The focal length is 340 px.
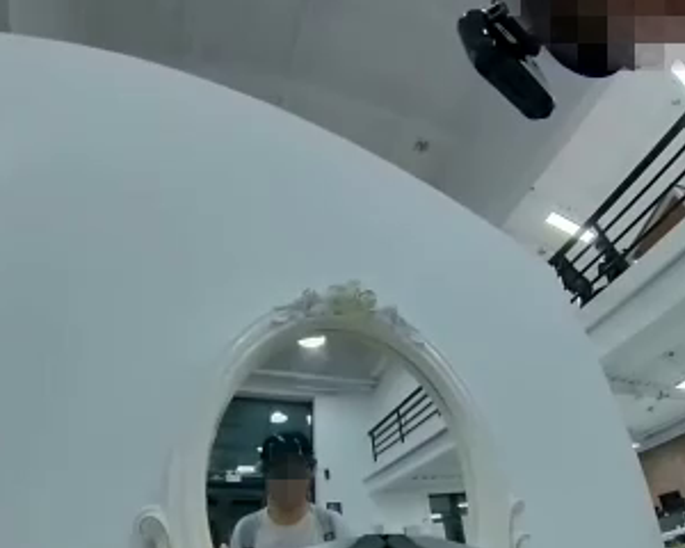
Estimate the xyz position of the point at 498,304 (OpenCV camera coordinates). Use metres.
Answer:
(0.435, 0.073, 0.906)

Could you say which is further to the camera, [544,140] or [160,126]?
[544,140]

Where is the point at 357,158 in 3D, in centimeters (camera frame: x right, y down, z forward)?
(4.9, -41.5, 125.3)

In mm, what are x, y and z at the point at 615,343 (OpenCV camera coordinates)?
(2455, 509, 2523)

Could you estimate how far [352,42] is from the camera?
12.318 feet

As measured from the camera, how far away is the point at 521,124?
397.8cm

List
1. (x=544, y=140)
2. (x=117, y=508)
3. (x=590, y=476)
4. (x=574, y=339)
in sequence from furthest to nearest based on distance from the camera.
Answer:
1. (x=544, y=140)
2. (x=574, y=339)
3. (x=590, y=476)
4. (x=117, y=508)

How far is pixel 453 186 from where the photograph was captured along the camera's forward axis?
185.47 inches

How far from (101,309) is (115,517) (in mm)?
354

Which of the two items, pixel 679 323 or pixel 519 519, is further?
pixel 679 323

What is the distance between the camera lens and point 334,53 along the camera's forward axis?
12.607 ft

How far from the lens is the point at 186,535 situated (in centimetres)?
33.0

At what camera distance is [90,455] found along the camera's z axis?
0.39m

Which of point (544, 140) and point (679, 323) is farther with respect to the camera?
point (544, 140)

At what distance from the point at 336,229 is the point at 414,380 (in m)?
0.43

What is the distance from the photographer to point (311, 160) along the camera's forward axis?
3.697 feet

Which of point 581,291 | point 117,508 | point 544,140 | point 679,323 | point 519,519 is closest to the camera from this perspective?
point 117,508

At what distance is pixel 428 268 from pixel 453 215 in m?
0.39

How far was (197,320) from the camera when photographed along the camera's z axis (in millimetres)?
588

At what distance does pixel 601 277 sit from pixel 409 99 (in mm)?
2971

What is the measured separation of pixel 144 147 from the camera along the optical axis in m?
0.94

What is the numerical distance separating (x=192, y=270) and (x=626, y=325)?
3323 mm

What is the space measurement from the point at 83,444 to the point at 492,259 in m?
1.14
